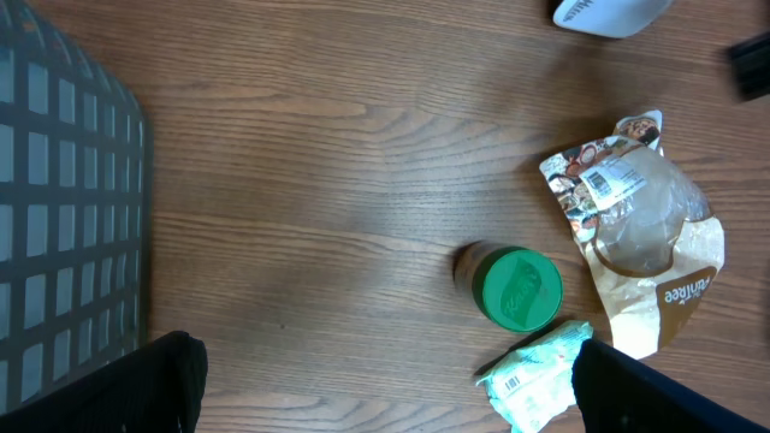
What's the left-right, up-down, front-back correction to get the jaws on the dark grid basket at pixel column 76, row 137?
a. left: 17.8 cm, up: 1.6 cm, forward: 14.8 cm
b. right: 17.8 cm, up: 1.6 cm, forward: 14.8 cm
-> a
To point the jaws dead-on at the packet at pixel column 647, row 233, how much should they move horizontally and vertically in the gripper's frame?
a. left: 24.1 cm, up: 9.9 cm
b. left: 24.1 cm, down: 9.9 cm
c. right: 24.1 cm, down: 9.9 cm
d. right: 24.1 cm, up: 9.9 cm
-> c
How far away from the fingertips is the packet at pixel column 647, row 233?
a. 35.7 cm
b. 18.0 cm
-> a
